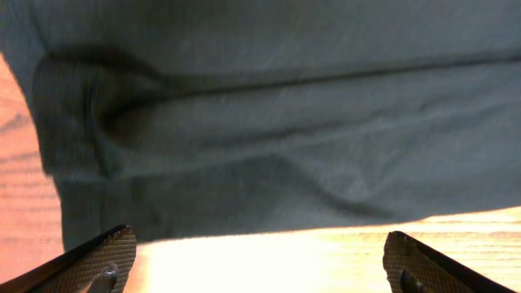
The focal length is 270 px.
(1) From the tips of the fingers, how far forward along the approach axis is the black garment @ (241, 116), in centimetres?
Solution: The black garment @ (241, 116) is 7.4 cm ahead.
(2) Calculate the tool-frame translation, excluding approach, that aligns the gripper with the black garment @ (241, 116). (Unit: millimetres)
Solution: Move 11 mm to the left and 21 mm up.
